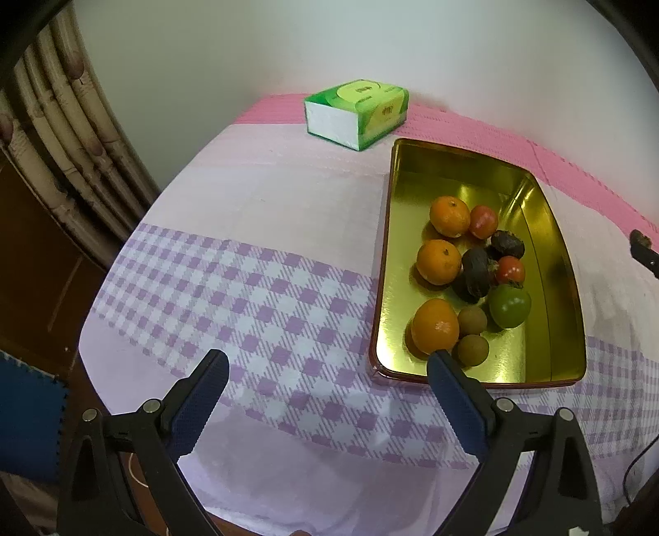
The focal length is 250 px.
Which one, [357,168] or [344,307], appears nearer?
[344,307]

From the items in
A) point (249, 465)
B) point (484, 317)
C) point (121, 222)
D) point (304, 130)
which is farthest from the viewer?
point (121, 222)

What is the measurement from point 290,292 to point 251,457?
0.13 metres

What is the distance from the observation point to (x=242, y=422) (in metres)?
0.16

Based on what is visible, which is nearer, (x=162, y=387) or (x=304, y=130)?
(x=162, y=387)

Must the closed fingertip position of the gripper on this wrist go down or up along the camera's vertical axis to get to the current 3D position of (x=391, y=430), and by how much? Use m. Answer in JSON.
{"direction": "down", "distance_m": 0.069}

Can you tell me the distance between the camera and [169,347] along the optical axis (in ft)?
0.62

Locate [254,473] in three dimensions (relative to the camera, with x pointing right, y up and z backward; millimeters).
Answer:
(-53, -139, -138)

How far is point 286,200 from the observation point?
25.9 cm

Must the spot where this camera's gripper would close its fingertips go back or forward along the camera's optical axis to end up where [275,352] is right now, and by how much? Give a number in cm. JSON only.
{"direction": "forward", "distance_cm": 5.2}

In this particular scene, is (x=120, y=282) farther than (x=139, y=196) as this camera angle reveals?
No

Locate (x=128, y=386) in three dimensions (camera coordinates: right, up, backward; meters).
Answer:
(-0.191, -0.102, -0.170)

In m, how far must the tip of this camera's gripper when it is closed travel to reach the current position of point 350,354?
0.06

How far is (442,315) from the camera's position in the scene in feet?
0.51

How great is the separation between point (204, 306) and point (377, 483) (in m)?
0.20

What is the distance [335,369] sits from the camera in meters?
0.17

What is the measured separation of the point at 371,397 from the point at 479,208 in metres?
0.20

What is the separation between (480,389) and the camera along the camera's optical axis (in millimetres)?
73

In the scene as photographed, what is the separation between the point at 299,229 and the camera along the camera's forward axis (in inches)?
9.34

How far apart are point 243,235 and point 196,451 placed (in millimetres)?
202

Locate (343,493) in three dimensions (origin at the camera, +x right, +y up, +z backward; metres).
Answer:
(0.011, -0.146, -0.128)

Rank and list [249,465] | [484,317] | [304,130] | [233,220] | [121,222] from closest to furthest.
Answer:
[249,465], [484,317], [233,220], [304,130], [121,222]

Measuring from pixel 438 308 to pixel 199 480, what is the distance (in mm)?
224

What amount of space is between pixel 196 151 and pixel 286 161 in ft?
1.86

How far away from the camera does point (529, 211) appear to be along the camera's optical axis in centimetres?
21.7

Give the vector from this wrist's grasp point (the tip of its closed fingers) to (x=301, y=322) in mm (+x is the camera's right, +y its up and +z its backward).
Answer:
(-20, 2, -62)

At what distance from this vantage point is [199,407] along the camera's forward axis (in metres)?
0.08
